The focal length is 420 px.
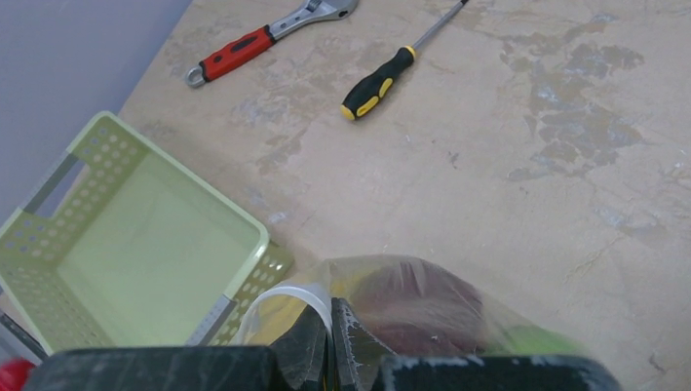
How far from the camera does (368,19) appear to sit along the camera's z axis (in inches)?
20.76

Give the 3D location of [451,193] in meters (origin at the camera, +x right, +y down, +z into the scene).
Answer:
(0.101, -0.002, 0.406)

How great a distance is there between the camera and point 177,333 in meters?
0.43

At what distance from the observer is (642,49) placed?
40.6 cm

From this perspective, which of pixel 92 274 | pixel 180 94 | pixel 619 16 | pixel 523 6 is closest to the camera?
pixel 619 16

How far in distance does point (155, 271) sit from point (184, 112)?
0.711ft

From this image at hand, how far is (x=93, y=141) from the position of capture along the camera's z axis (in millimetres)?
486

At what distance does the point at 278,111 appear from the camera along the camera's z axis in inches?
20.17

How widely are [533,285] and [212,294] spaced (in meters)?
0.31

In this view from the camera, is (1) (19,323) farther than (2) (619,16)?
Yes

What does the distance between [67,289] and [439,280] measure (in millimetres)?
431

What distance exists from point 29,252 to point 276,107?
1.103 ft

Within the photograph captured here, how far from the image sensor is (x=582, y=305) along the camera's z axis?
338 mm

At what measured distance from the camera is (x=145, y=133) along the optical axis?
571 mm

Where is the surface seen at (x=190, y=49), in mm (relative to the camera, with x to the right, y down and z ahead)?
(-226, -213, 612)

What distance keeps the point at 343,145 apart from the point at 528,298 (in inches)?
9.34

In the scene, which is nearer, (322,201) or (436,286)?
(436,286)

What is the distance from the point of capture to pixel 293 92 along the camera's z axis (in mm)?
517

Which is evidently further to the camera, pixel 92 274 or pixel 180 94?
pixel 180 94

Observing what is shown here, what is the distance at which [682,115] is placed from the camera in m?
0.37

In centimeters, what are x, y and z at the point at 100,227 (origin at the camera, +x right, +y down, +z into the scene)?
(-31.1, 4.1, 52.6)

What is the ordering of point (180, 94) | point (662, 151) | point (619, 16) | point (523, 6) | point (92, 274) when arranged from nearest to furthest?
point (662, 151) → point (619, 16) → point (523, 6) → point (92, 274) → point (180, 94)

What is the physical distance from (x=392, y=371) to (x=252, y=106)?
52.5 cm
